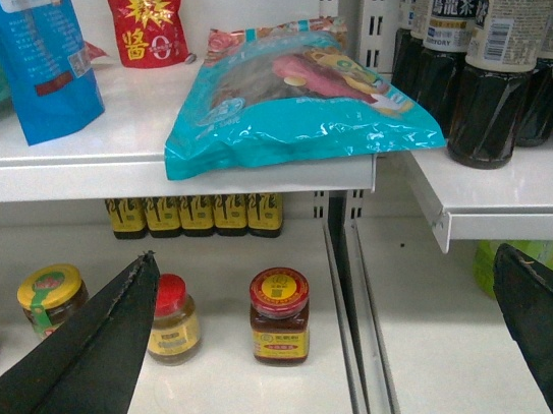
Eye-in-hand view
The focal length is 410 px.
Operator: How far forward until the jaws are level with the teal snack bag?
Robot: ~232 mm
